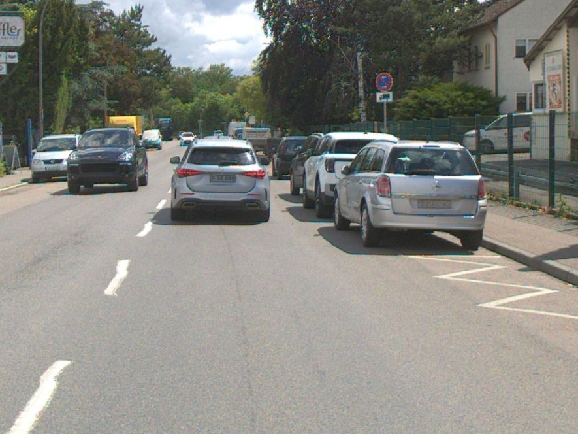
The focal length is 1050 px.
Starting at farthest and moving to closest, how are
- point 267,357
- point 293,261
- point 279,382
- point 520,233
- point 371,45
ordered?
point 371,45
point 520,233
point 293,261
point 267,357
point 279,382

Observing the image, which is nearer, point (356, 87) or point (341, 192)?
point (341, 192)

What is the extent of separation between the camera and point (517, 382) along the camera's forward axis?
6.98 metres

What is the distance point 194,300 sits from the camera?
10.0 m

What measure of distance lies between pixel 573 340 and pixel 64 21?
49239mm

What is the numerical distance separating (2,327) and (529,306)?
192 inches

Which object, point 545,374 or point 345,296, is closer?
point 545,374

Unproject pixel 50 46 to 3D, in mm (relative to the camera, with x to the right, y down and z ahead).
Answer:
(-12675, -8617, 55186)

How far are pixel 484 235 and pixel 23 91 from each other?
43835 mm

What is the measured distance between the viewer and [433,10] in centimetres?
6246

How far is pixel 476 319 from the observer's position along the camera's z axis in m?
9.21

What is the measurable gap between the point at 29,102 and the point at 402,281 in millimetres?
46120

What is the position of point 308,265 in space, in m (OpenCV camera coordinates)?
(0.24, 0.56, 13.07)

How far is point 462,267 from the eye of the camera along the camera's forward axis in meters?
12.9

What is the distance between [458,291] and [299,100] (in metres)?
55.9

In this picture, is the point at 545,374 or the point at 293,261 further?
the point at 293,261

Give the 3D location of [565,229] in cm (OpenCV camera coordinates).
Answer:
(420, 17, 1626)

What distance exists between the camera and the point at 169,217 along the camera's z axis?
19357 mm

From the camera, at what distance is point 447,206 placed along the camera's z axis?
570 inches

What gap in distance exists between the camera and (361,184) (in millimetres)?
15982

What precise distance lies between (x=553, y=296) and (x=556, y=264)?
204 cm

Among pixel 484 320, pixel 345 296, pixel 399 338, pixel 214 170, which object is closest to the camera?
pixel 399 338

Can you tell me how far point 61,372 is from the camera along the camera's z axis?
6928 millimetres
